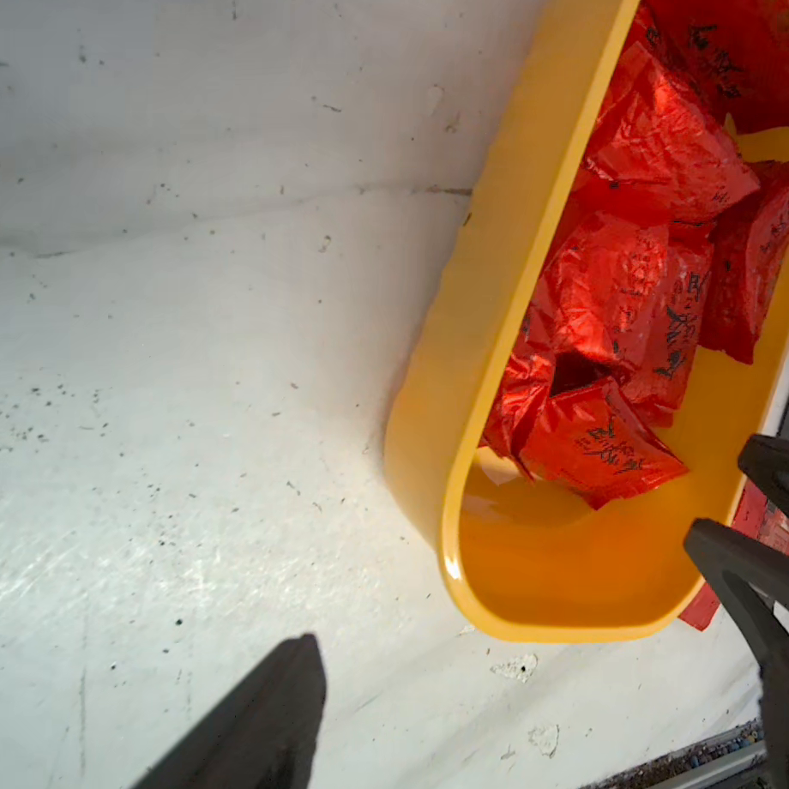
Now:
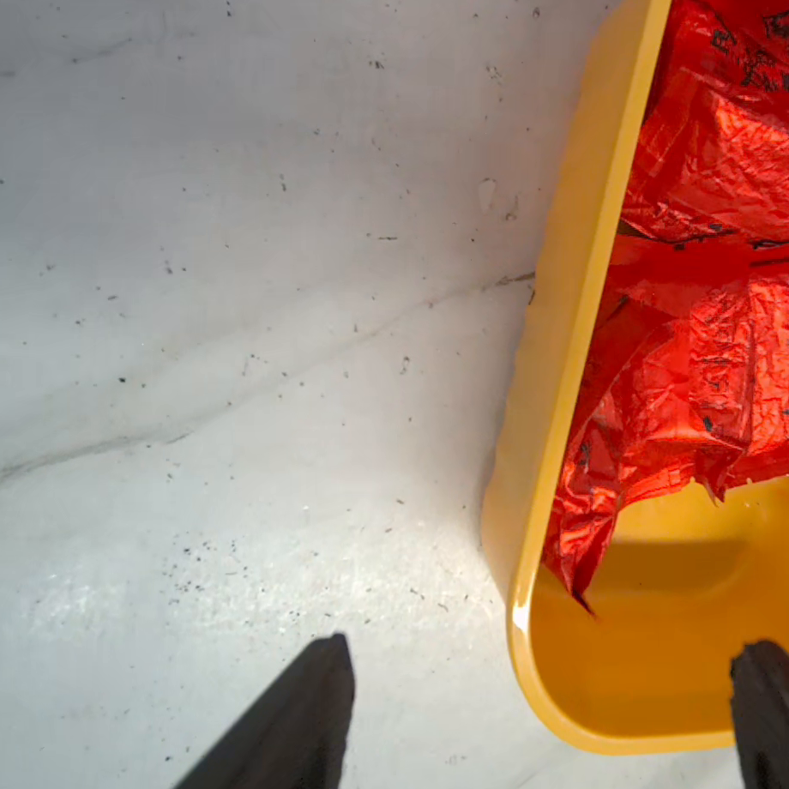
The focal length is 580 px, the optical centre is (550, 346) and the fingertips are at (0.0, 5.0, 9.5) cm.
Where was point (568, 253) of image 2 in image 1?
[519, 176]
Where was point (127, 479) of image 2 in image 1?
out of view
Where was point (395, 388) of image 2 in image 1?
[311, 265]
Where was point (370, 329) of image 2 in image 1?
[296, 196]
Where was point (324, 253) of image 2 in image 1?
[264, 101]
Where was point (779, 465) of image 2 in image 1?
[643, 416]
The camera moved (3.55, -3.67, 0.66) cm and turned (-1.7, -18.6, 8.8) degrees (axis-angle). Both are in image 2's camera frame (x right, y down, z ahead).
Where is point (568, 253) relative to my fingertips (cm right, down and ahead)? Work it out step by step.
Match in image 1: (519, 176)
Lens distortion: small
With the camera's turn undone = (519, 176) rotated by (1.7, 18.6, -8.8) degrees = (682, 144)
Shift in x = 682 - 568 = 114 px
Pixels from centre = 682 - 550 = 132 px
Depth = (focal length * move right - pixels from centre * move ahead) / shift = (580 * 3.55 - 132 * 0.66) / 114 = (2059 - 87.12) / 114 = 1971.88 / 114 = 17.3 cm
Right of the camera: about 0.5 cm
Down from the camera: about -2.6 cm
Offset = (right, down, depth) - fingertips = (0.5, -2.6, 17.3) - (0.0, 5.0, 9.5) = (0.5, -7.6, 7.8) cm
Is that point where the fingertips would close? no
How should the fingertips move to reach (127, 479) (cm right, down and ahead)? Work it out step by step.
Match in image 1: out of view, so can't triangulate
Depth: about 16.8 cm
Right of the camera: about -12.3 cm
Down from the camera: about 3.6 cm
Offset = (right, down, depth) - fingertips = (-12.3, 3.6, 16.8) - (0.0, 5.0, 9.5) = (-12.3, -1.4, 7.3) cm
Is that point where the fingertips would close? no
